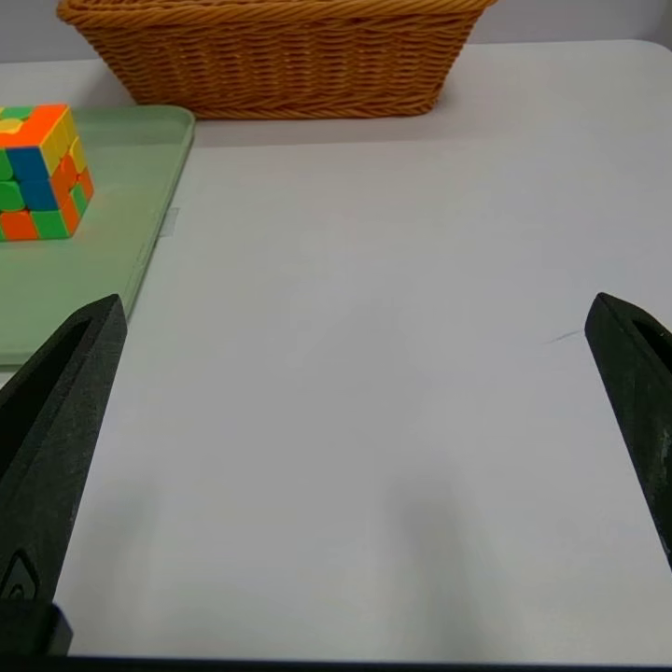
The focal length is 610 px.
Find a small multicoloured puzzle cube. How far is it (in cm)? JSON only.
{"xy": [8, 157], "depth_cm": 30.2}
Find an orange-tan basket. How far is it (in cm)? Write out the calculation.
Pixel: (236, 59)
Edges: (104, 59), (454, 59)
Apparent size = 454 − 104 = 350 px
Real size ≈ 24.1 cm
Distance from the camera = focal length × real size / apparent size = 610 × 24.1 / 350 = 42.0 cm
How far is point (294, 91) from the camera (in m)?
0.435
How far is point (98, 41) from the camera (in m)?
0.403
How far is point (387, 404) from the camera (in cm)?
24.0
